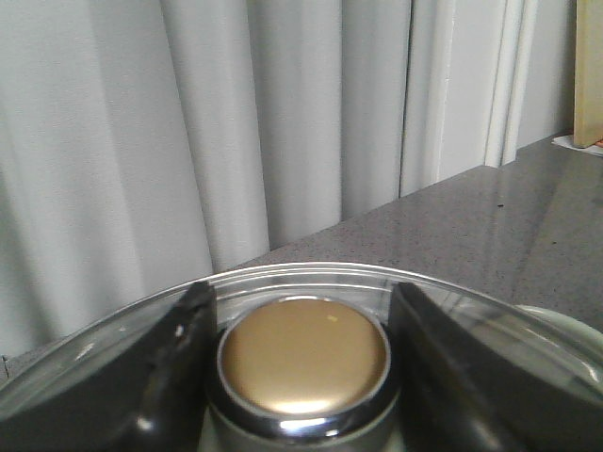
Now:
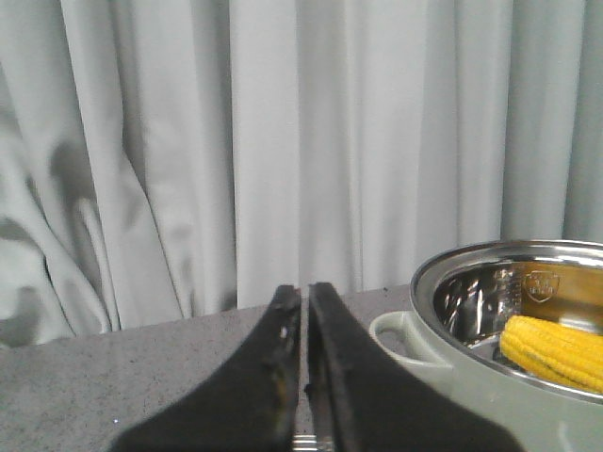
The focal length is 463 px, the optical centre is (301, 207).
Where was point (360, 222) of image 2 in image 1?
[31, 211]
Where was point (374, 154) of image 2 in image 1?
[21, 92]
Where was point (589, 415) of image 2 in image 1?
out of view
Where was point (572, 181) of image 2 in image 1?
[350, 114]
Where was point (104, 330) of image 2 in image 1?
out of view
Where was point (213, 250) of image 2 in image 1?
out of view
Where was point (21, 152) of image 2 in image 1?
out of view
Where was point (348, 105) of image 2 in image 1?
out of view
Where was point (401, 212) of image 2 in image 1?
[100, 187]
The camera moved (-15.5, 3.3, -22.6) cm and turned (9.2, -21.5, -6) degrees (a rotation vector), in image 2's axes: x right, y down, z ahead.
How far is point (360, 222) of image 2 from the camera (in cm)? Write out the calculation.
Same point in image 1: (31, 211)
Lens distortion: small
Without the rotation = (31, 211) rotated by (-9.2, 21.5, 6) degrees = (226, 265)
Shift in x = 226 - 360 = -134 px
Pixels from centre = 226 - 301 = -75 px
Depth = (focal length * move right - pixels from centre * move ahead) / shift = (463 * (-15.5) - (-75) * (-22.6)) / (-134) = (-7176.5 - 1695) / (-134) = -8871.5 / (-134) = 66.2 cm
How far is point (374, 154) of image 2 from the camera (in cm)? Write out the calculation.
Same point in image 1: (21, 92)
Lens distortion: small
Without the rotation = (21, 92) rotated by (-9.2, 21.5, 6) degrees = (234, 163)
Shift in x = 234 - 374 = -140 px
Pixels from centre = 234 - 301 = -67 px
Depth = (focal length * move right - pixels from centre * move ahead) / shift = (463 * (-15.5) - (-67) * (-22.6)) / (-140) = (-7176.5 - 1514.2) / (-140) = -8690.7 / (-140) = 62.1 cm
